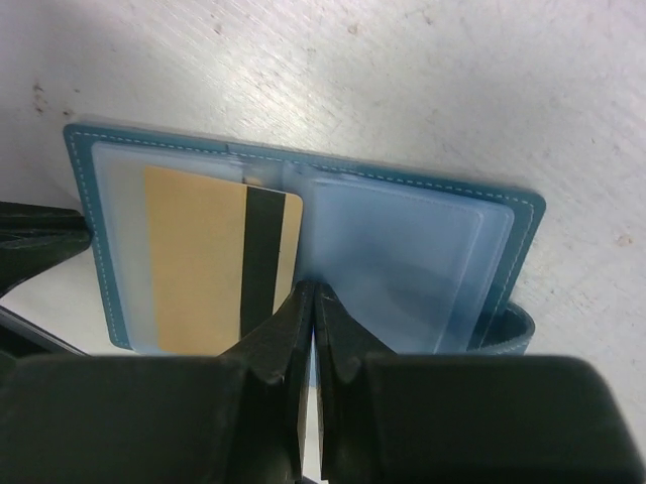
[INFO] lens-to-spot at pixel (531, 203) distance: 12.3 centimetres.
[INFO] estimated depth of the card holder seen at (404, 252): 13.5 centimetres.
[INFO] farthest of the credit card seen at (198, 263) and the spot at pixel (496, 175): The credit card seen at (198, 263).
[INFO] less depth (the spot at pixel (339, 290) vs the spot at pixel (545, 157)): The spot at pixel (545, 157).
